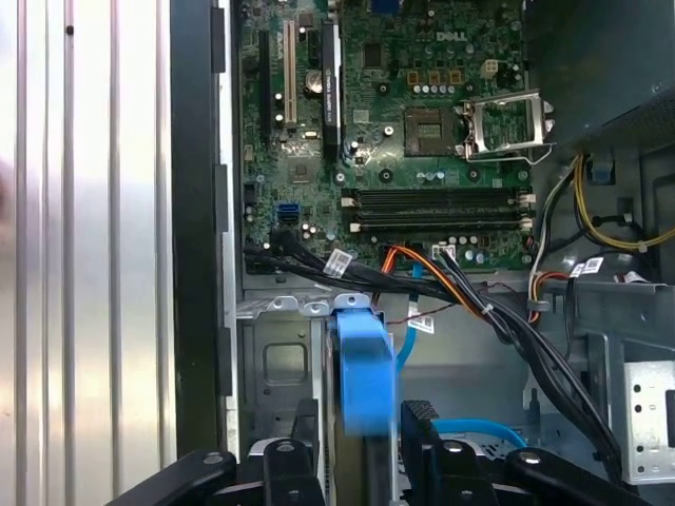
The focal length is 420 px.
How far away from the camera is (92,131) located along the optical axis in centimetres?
36.2

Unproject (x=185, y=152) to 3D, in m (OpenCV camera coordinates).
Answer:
(-0.069, -0.049, 0.190)

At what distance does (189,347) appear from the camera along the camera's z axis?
18.6cm

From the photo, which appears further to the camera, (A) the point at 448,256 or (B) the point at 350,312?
(A) the point at 448,256

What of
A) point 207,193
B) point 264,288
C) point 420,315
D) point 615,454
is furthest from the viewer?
point 264,288

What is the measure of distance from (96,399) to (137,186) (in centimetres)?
18.6

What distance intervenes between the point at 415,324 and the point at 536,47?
26.2 centimetres

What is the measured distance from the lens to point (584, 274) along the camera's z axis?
28.4 centimetres

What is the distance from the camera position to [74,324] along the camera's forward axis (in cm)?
35.5

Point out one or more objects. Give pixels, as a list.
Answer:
- disk (365, 364)

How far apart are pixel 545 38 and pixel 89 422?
501mm

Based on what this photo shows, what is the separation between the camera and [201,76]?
19.1 cm

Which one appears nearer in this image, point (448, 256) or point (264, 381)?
point (448, 256)

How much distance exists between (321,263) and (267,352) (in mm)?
117

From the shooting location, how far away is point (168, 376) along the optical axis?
35.5cm

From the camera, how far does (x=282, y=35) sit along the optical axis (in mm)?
351

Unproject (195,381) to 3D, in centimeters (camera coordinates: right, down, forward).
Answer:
(-6.3, 5.5, 18.6)

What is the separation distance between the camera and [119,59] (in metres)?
0.366
